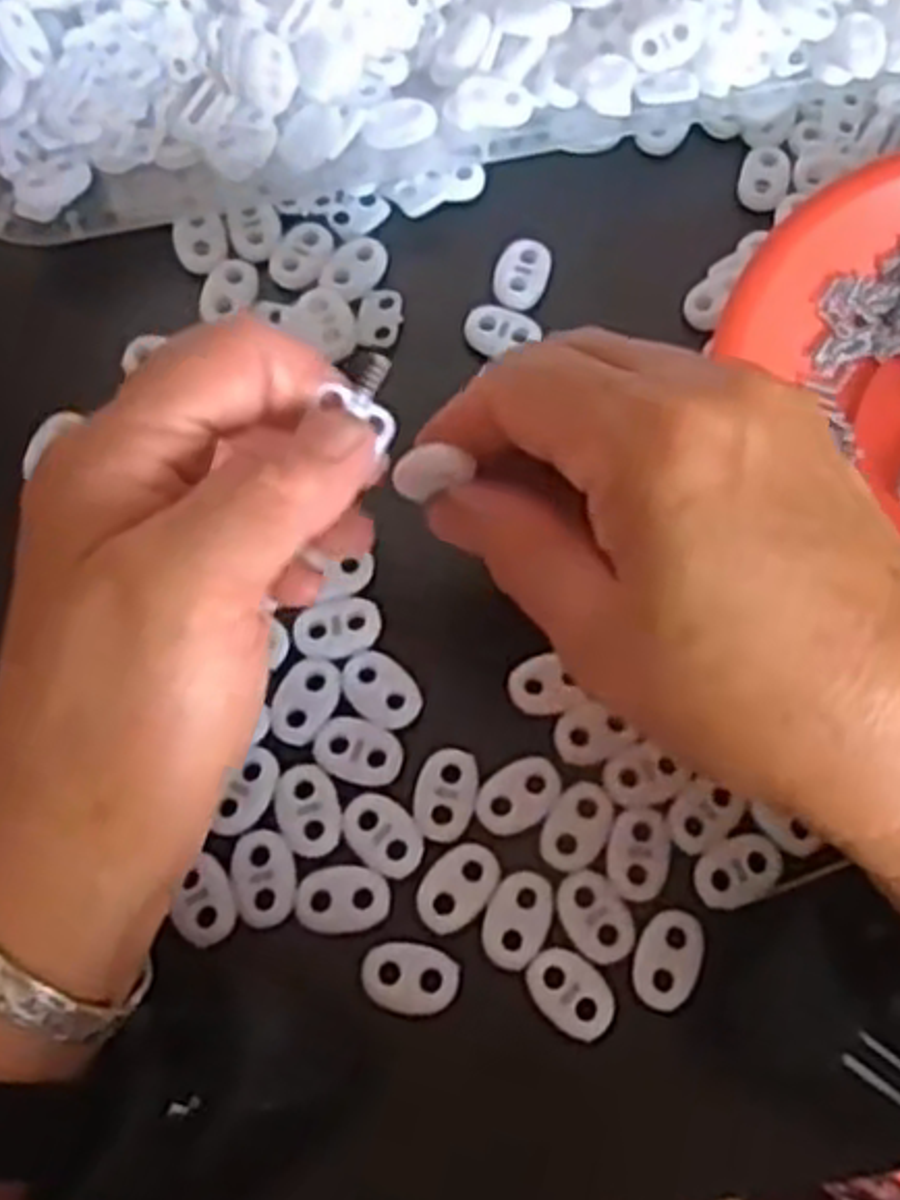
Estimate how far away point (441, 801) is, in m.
0.320
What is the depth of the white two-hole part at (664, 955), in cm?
30.8
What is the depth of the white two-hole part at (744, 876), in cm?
31.7
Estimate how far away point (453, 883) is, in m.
0.311
